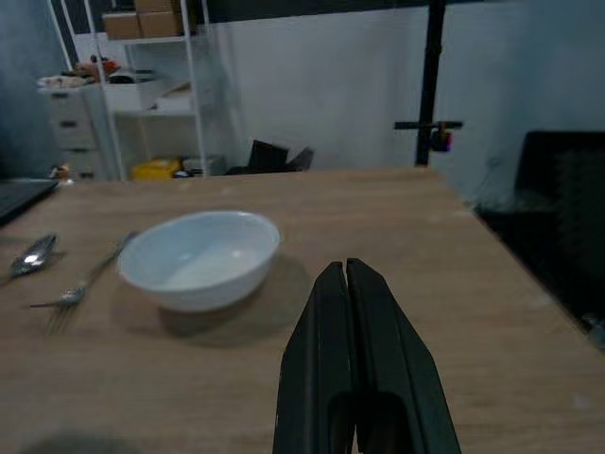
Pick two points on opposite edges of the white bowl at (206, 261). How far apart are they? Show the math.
Real span ≈ 13.8 cm
Edges: (121, 277), (278, 249)
Apparent span = √((278 - 121)² + (277 - 249)²) = 159 px
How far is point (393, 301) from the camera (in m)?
0.085
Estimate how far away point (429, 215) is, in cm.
49.9
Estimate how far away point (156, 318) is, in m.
0.351
